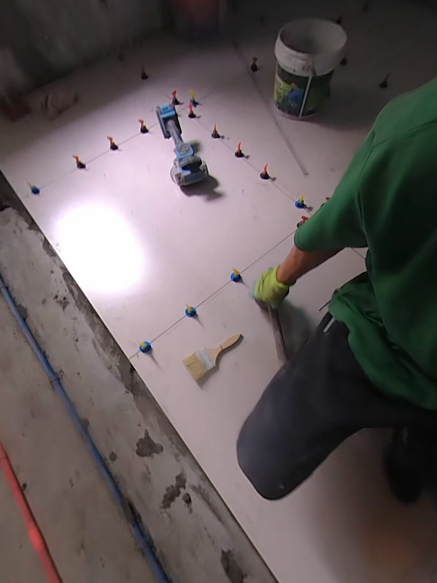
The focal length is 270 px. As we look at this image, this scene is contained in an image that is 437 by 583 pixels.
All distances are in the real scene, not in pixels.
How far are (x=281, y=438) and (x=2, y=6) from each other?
1.846 meters

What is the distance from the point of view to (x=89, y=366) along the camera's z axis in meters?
0.810

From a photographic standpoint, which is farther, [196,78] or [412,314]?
[196,78]

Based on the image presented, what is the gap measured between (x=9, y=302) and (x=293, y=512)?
3.350 feet

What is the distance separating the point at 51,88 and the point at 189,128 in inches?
28.45

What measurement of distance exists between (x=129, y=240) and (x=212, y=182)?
0.375m

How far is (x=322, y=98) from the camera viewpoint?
1.010 metres

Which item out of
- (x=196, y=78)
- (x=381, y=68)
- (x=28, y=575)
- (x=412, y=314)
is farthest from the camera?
(x=196, y=78)

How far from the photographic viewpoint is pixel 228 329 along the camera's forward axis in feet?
2.636

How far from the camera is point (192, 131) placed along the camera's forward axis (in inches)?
42.23

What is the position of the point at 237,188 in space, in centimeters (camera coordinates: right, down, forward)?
(7.2, -38.2, 99.3)

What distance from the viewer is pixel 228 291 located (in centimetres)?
84.5

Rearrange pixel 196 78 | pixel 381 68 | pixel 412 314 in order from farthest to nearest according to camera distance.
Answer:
pixel 196 78
pixel 381 68
pixel 412 314

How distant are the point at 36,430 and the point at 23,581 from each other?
1.066 feet

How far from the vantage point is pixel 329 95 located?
1.011 metres

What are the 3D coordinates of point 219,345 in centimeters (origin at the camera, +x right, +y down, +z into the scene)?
(0.3, 15.7, 78.4)

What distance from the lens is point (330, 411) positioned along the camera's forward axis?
0.427m

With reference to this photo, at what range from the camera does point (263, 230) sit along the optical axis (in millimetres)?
926

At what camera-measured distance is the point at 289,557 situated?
585mm

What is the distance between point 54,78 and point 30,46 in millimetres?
130

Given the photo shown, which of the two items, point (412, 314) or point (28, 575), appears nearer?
point (412, 314)

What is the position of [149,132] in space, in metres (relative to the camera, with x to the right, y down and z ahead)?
(-0.290, -0.671, 1.129)

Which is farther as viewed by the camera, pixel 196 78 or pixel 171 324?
pixel 196 78
